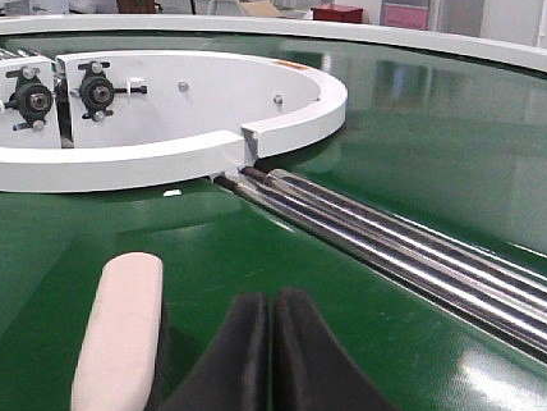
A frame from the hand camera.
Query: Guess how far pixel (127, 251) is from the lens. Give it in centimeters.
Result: 52.5 centimeters.
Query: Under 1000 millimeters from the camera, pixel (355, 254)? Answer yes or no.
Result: Yes.
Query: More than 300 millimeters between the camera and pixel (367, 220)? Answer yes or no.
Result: Yes.
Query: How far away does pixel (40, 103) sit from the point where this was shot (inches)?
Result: 40.5 inches.
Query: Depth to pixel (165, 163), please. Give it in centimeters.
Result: 63.6 centimeters.
